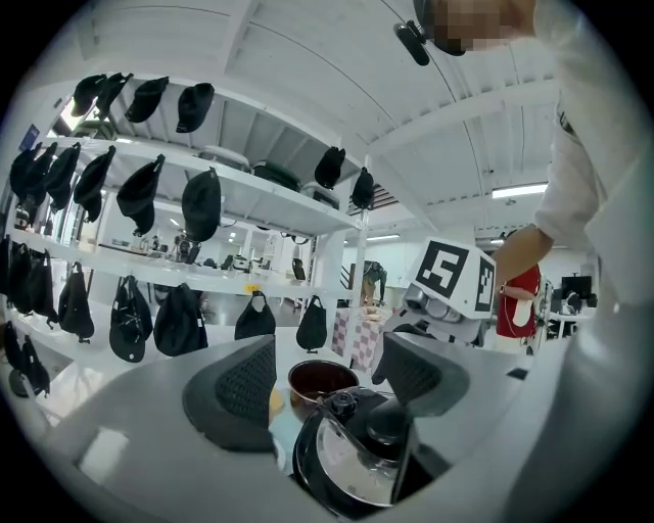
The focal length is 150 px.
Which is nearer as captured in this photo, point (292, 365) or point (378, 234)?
point (292, 365)

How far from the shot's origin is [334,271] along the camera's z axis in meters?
1.391

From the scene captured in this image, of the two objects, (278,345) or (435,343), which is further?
(278,345)

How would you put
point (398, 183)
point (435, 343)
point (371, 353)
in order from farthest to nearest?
point (398, 183) → point (371, 353) → point (435, 343)

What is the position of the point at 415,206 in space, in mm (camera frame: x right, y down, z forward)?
(1722, -1075, 2809)

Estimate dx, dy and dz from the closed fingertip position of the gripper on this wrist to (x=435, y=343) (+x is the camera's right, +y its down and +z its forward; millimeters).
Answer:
(43, -13, -49)

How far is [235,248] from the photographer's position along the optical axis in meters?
5.035

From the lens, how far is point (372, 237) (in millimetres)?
5144

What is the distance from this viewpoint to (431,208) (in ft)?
9.769

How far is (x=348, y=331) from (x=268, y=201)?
857 mm

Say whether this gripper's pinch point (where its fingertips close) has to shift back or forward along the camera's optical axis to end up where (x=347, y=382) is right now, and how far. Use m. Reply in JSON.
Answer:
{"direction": "forward", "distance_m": 0.334}

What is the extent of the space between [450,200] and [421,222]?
1.086m

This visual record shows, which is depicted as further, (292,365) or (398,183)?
(398,183)

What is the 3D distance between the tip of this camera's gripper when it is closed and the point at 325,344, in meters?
1.412

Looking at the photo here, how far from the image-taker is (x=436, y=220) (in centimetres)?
358.9

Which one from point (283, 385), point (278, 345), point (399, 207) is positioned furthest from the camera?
point (399, 207)

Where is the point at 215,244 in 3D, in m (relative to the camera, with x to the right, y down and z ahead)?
(-3.902, -0.517, 4.530)

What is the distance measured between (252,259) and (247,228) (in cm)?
119.1

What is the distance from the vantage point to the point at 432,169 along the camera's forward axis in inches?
77.57

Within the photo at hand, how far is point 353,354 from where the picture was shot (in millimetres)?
1222

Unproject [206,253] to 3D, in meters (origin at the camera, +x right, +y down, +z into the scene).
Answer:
(-4.082, -0.199, 4.331)

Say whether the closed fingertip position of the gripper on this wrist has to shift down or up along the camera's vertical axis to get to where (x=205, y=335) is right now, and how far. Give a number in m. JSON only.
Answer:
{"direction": "down", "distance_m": 0.209}

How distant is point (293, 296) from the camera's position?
650mm

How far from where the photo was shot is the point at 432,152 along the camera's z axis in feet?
5.447

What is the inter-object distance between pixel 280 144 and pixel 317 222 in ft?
1.864

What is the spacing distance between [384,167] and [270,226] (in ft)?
6.463
